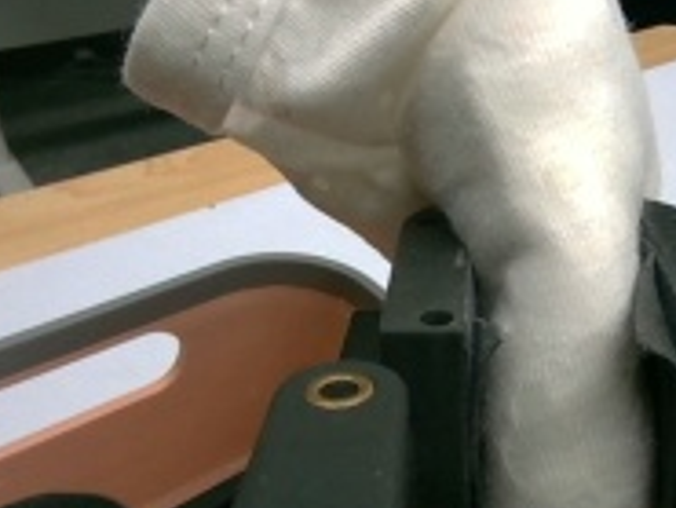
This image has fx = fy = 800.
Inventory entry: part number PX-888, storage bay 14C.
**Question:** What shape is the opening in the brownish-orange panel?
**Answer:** A long slot with a rounded end

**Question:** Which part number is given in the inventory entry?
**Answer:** The part number given is PX-888.

**Question:** How much is the distance from point column 407, row 122 to point column 531, row 155? Measure in centimetres. Answer in JSON.
**Answer:** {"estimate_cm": 2}

**Question:** Less than 530 centimetres from the camera: is that where point column 89, row 78 is? Answer in JSON.
**Answer:** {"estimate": true}

**Question:** If you measured straight from the spot @ column 542, row 228 to point column 363, row 12 with a ruler, what would you get? Measure in centimetres. Answer in JSON.
**Answer:** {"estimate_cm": 4}

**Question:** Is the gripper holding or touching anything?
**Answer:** Yes, it seems to be gripping a piece of soft, cream-white fabric.

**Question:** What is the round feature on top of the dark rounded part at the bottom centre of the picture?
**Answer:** A hole with a brass-coloured ring

**Question:** Could you tell me how far apart point column 316, row 126 and point column 553, row 367 really are? Measure in centimetres. Answer in JSON.
**Answer:** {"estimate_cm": 4}

